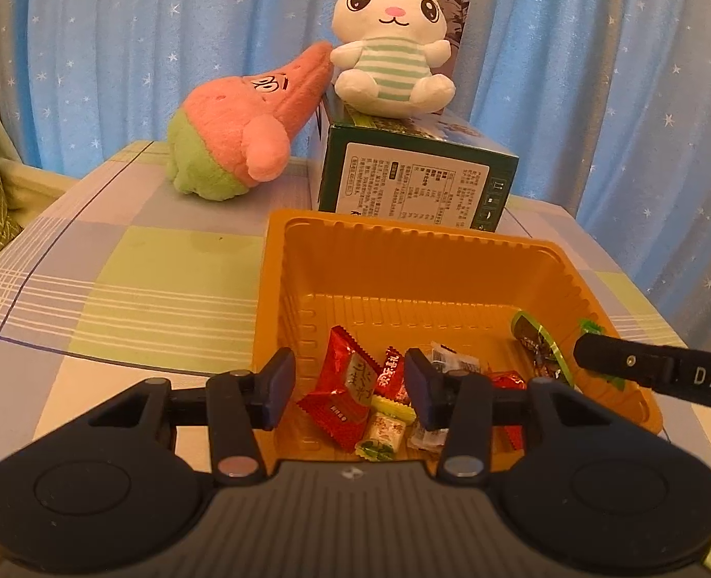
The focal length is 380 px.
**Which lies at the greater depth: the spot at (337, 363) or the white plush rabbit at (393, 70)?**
The white plush rabbit at (393, 70)

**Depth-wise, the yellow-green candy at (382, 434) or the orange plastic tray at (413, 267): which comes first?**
The yellow-green candy

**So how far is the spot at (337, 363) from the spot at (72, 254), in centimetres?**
Around 28.2 cm

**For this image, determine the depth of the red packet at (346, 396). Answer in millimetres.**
Around 216 mm

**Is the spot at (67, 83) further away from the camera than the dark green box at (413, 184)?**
Yes

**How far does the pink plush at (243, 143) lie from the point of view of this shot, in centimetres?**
Around 36.7 cm

